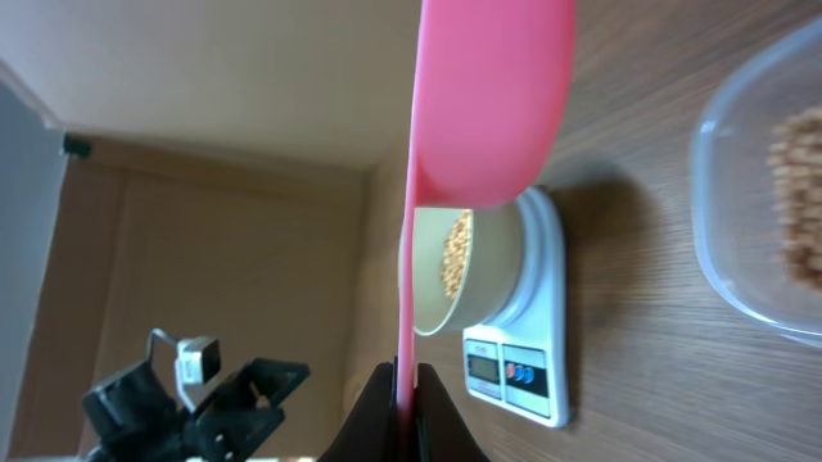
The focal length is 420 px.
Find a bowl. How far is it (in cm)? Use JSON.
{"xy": [772, 89], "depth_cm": 17.0}
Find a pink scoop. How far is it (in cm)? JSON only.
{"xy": [495, 46], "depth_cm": 9.7}
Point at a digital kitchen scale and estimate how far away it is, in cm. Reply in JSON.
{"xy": [515, 344], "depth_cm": 38.0}
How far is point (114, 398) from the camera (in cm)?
44.8
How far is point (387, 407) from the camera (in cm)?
7.1
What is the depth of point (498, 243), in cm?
33.3
